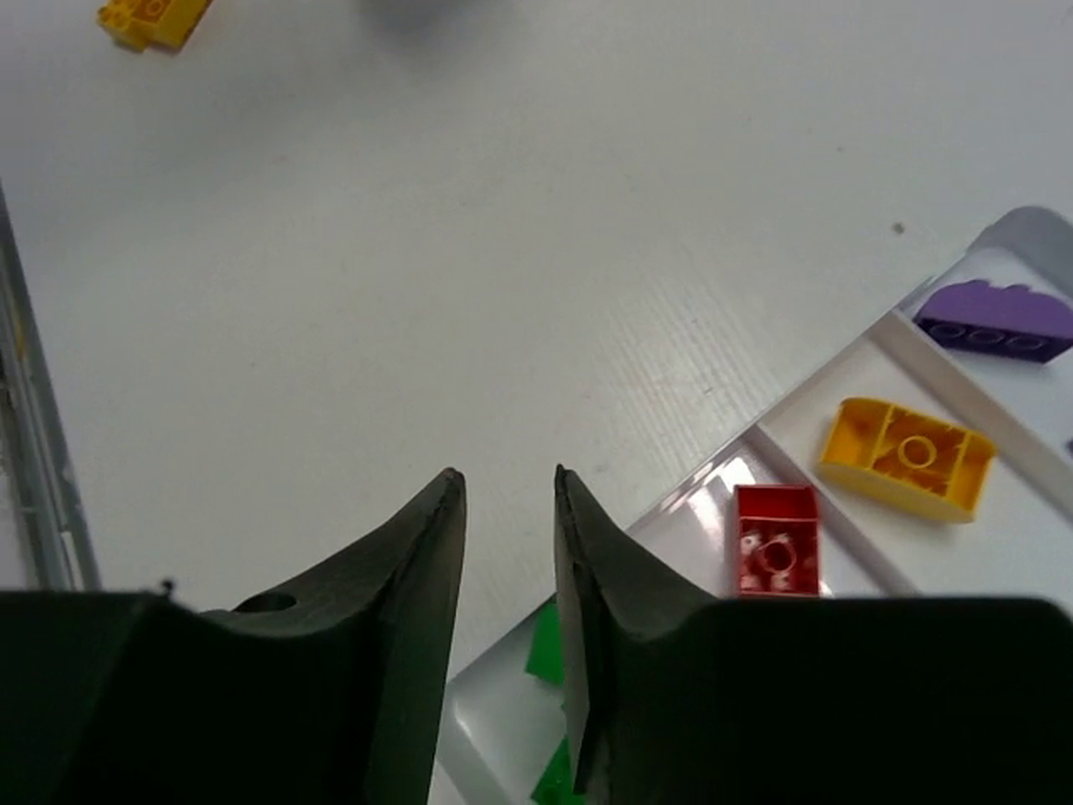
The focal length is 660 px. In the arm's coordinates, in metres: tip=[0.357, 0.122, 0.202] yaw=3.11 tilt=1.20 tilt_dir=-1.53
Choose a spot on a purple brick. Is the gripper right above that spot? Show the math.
Purple brick: pixel (1018, 322)
Spot straight below the gripper: (594, 557)
Error right in the picture ≈ 0.189 m
Error up in the picture ≈ 0.094 m
Picture right, in the arm's axes = (cos(yaw), sin(yaw)) = (cos(3.11), sin(3.11)) = (-1.000, 0.032)
Picture up, in the arm's axes = (-sin(yaw), cos(yaw)) = (-0.032, -1.000)
Move = error right × picture right + error up × picture up = 0.189 × (-1.000, 0.032) + 0.094 × (-0.032, -1.000) = (-0.192, -0.088) m
Target = tip + move = (0.357, 0.122) + (-0.192, -0.088) = (0.165, 0.034) m
Length of the move = √((-0.192)² + (-0.088)²) = 0.211 m
Lined up (within 0.02 m)? 0.211 ≥ 0.02, so no
